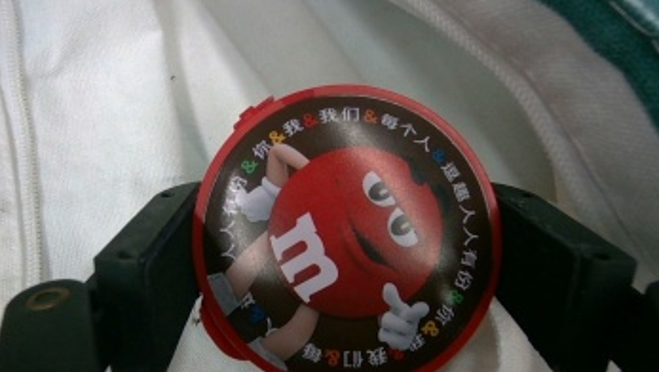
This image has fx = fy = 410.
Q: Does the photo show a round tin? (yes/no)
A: Yes
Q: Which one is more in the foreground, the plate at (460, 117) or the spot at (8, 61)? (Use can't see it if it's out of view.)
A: can't see it
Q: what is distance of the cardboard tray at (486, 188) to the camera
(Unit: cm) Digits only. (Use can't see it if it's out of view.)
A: can't see it
